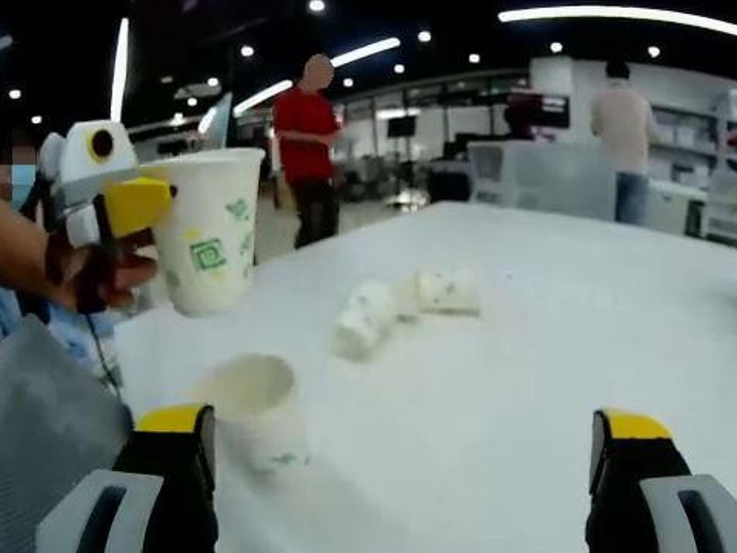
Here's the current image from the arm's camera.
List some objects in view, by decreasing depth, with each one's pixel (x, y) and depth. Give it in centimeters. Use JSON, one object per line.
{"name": "black monitor", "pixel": [399, 127], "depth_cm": 476.6}
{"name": "black monitor", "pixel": [525, 111], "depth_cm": 261.4}
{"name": "gray chair", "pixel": [486, 159], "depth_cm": 224.6}

